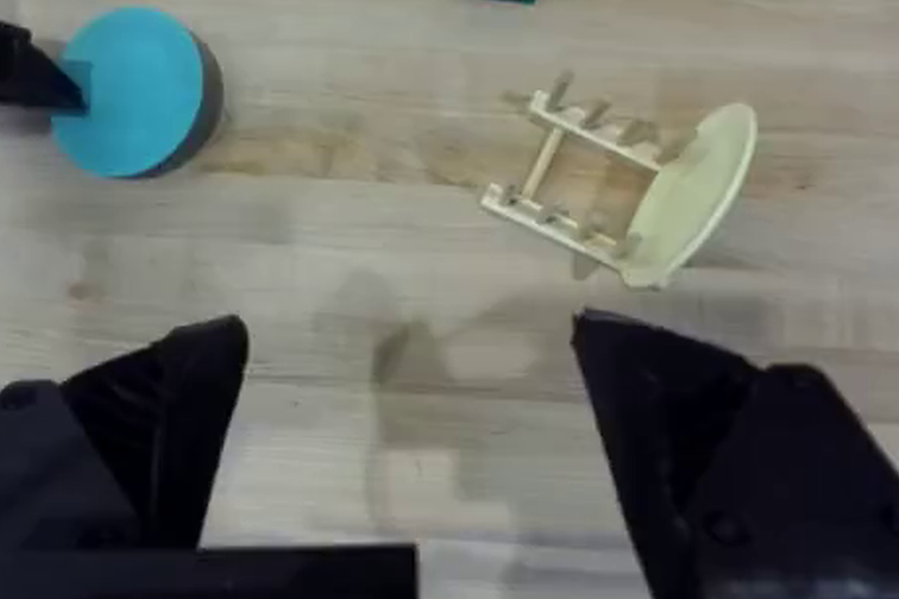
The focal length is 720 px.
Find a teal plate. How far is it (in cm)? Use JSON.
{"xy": [138, 93], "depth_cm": 46.7}
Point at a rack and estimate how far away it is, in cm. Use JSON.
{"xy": [574, 181], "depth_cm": 46.8}
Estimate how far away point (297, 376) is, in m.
0.46
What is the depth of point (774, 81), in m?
0.47
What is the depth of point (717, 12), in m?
0.48
